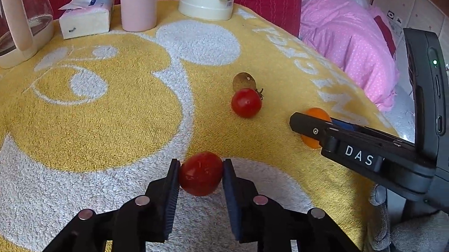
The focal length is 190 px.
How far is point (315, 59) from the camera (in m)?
0.310
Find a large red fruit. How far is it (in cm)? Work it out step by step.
Location: (201, 173)
Endpoints: (200, 152), (200, 196)
Apparent size = 196 - 152 = 44 px
Real size ≈ 2.7 cm
Distance from the camera = focal length * real size / apparent size = 190 * 2.7 / 44 = 11.7 cm
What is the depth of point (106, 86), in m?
0.190
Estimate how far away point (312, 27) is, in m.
1.050
